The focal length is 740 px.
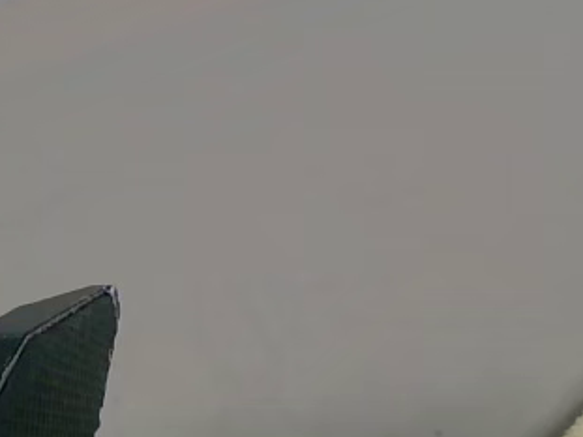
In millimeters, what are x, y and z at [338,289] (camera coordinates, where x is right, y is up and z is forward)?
(15, -23, 231)

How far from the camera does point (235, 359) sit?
21.3 centimetres

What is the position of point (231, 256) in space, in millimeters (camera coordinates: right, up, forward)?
(-21, -13, 255)

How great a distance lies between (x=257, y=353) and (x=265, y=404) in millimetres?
21

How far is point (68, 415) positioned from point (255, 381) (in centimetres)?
12.1

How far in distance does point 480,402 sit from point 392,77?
0.200 meters

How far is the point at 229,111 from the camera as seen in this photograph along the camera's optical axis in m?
0.349

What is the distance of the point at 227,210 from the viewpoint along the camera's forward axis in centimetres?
27.8

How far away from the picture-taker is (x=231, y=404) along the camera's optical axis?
198 millimetres

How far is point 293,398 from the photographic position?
0.196 m

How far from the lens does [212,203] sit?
0.285m

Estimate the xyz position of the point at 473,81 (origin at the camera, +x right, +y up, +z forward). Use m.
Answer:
(0.081, 0.061, 0.332)

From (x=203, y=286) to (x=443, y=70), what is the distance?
17.1cm

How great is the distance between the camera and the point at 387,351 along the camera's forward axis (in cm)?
20.5

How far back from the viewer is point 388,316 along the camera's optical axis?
21.7 cm

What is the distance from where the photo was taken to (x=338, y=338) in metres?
0.213
